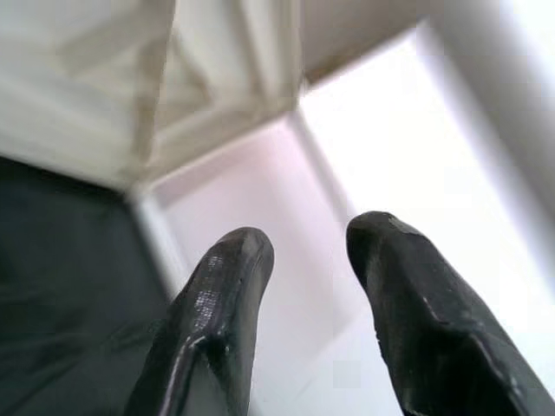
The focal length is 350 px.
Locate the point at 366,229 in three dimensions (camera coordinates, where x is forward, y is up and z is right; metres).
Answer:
(0.087, -0.006, 0.022)

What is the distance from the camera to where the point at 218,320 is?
0.059 metres

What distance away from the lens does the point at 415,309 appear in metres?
0.063

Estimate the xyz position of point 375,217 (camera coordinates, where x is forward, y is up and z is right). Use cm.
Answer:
(8.8, -0.4, 2.4)

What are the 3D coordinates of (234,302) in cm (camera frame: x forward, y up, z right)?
(6.4, -1.8, -0.8)

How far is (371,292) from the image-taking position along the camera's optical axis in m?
0.082

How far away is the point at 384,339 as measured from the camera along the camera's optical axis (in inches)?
2.99

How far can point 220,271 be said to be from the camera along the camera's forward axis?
0.226 feet

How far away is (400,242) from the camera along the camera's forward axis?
0.073 metres

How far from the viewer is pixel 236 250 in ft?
0.248

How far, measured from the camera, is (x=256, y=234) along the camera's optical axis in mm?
85

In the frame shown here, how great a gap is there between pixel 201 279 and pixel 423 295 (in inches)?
1.63

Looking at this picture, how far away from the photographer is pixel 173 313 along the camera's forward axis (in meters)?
0.065
